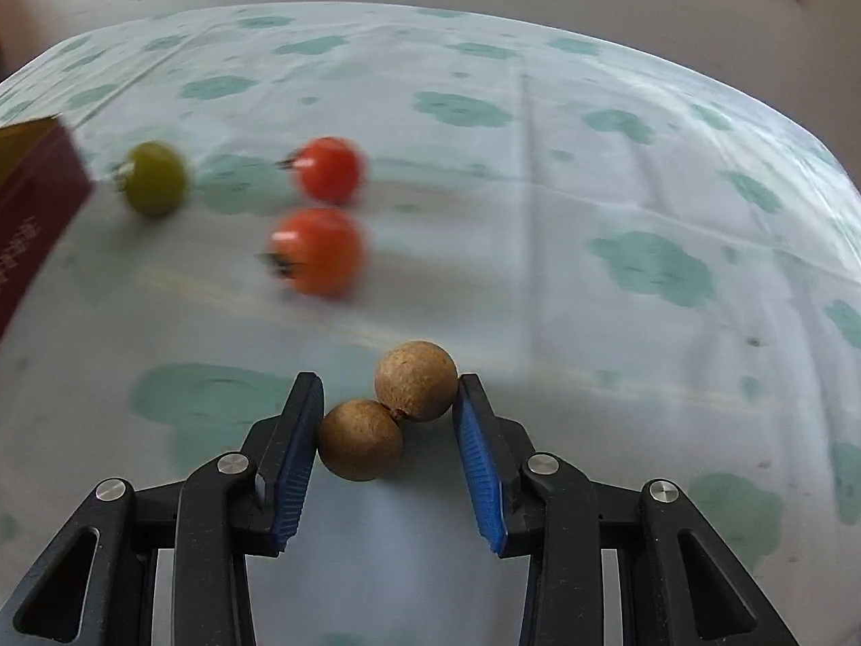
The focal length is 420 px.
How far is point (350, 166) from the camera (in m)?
0.176
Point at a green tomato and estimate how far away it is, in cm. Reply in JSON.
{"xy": [151, 178], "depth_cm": 16.7}
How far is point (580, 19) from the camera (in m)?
0.687
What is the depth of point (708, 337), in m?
0.141
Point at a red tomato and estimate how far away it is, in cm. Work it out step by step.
Position in the image: (317, 242)
Edges: (269, 252), (362, 252)
Size in the image = 362 - 269 = 93 px
Actual size ≈ 3.2 cm
Depth = focal length · actual size / size in the image = 420 · 3.2 / 93 = 14.5 cm
